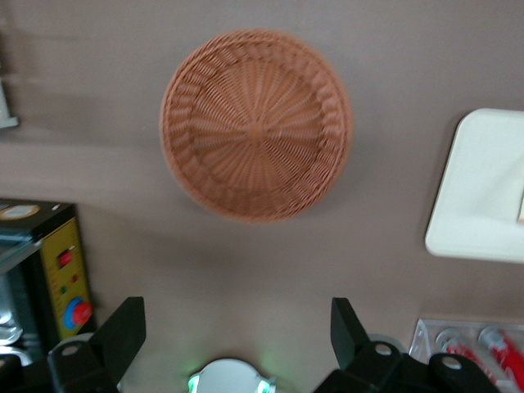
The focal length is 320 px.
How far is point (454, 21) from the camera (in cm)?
46.6
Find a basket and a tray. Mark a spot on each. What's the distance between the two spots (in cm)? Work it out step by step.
Basket: at (257, 124), depth ≈ 52.0 cm
Tray: at (483, 189), depth ≈ 55.4 cm
Offset in the image plane ≈ 41.0 cm
Depth offset = 55.4 - 52.0 = 3.4 cm
Distance = √(offset in the image plane² + depth offset²) = √(41.0² + 3.4²) = 41.1 cm
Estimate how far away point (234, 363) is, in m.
0.701
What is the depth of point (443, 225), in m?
0.581
